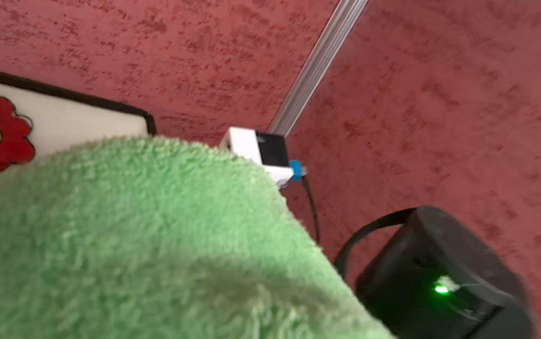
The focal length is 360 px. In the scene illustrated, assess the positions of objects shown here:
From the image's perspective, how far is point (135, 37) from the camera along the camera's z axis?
0.512 m

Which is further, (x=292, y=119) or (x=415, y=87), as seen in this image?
(x=292, y=119)

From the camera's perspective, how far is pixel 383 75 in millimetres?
687

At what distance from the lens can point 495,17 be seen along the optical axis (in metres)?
0.568

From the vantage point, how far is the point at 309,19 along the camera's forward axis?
0.694 metres

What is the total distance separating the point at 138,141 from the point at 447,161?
631mm

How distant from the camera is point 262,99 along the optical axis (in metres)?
0.767

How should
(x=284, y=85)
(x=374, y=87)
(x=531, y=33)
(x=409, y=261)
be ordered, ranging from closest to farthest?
1. (x=409, y=261)
2. (x=531, y=33)
3. (x=374, y=87)
4. (x=284, y=85)

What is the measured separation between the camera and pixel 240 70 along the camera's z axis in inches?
26.49

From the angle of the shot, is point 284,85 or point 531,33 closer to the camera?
point 531,33

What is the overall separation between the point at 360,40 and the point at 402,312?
620 millimetres

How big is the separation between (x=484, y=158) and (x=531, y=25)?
192 mm

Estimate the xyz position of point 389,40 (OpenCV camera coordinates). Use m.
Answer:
(0.221, -0.227, 0.679)

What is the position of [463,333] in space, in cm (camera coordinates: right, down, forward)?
(9.3, 7.3, 18.6)

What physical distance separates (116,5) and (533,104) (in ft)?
1.969

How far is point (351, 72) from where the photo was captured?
2.400 feet

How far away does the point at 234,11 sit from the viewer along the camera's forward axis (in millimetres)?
580
